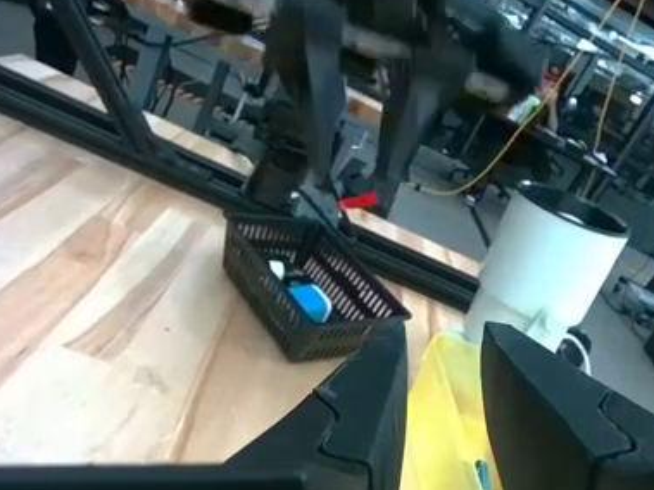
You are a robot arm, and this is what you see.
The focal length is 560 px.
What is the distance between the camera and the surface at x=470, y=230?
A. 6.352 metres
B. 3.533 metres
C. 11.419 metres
B.

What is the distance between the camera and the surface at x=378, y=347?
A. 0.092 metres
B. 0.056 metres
A.

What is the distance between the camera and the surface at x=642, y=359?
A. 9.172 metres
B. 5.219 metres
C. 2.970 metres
C.

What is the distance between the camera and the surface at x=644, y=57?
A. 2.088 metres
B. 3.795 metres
B.

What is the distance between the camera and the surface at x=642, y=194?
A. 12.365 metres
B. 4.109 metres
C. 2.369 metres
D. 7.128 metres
B.

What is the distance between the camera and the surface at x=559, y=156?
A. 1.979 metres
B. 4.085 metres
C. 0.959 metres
B.

